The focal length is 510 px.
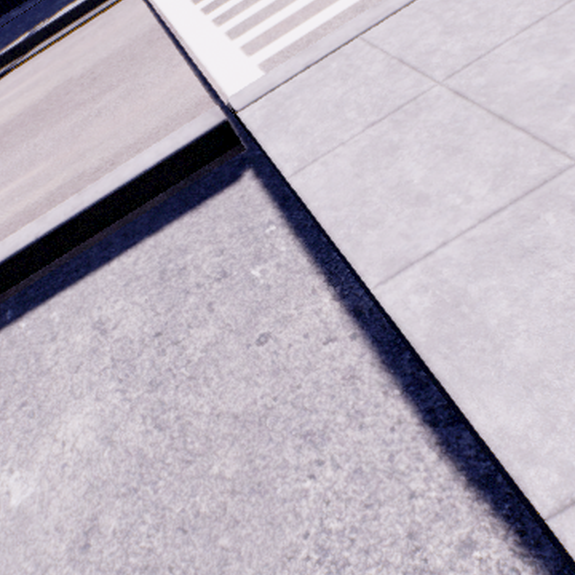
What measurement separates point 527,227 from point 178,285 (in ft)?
8.52

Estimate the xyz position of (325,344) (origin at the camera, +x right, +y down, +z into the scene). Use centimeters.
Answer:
(23, 34, 315)

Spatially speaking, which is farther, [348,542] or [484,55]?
[484,55]

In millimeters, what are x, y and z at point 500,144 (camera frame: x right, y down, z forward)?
(1222, -829, 2914)

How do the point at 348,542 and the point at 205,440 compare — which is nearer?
the point at 348,542

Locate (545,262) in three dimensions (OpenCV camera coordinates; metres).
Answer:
(1.18, -0.12, 2.36)

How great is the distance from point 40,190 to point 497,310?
17.3ft

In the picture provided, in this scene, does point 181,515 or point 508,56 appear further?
point 508,56

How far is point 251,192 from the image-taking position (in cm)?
443

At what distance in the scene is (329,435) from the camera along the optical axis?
2.75 m

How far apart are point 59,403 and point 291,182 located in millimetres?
2344

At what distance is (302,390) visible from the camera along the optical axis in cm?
302

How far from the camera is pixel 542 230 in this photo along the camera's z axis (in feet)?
8.08

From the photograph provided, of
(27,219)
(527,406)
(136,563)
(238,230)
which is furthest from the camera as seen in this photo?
(27,219)

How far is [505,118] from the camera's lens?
9.92 ft

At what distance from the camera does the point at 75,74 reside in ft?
26.2

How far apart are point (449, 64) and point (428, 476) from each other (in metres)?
2.77

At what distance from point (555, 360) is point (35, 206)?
210 inches

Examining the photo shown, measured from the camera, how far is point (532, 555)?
2.01 metres

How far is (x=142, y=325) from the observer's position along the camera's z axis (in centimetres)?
396

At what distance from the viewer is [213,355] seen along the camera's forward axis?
3.47m

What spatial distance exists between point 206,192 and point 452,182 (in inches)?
98.9

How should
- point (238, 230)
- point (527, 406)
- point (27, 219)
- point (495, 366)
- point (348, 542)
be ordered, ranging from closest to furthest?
point (527, 406) < point (495, 366) < point (348, 542) < point (238, 230) < point (27, 219)
